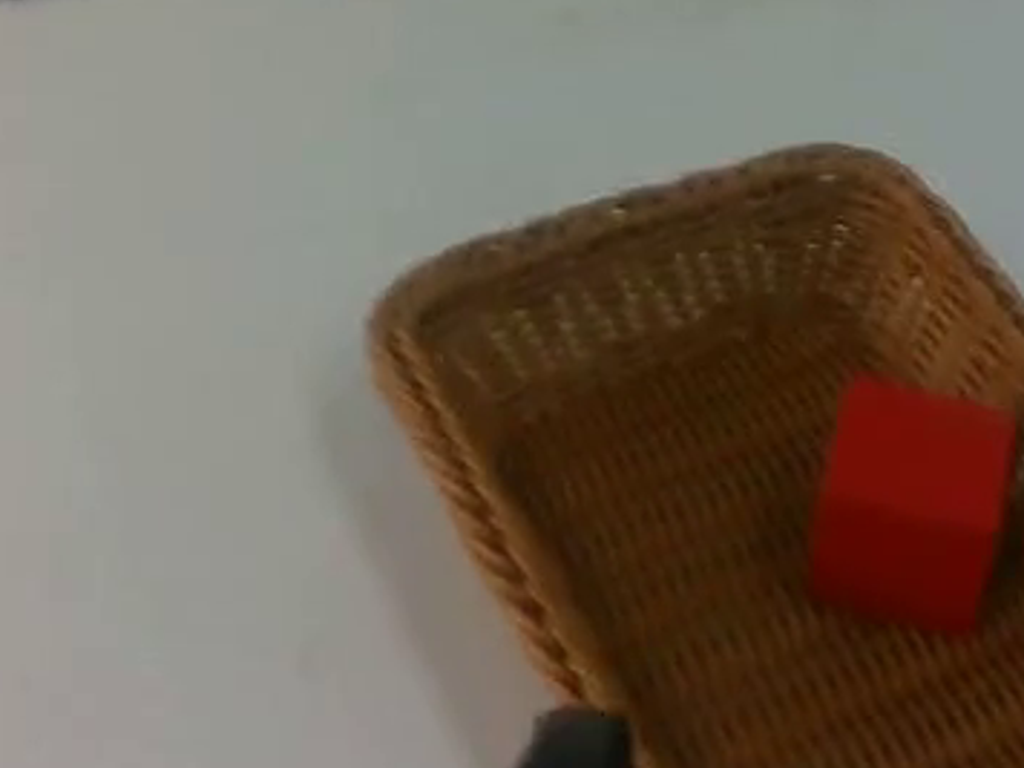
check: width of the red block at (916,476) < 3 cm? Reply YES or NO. NO
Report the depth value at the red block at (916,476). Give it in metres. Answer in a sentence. The distance from the camera to the red block at (916,476) is 0.491 m.
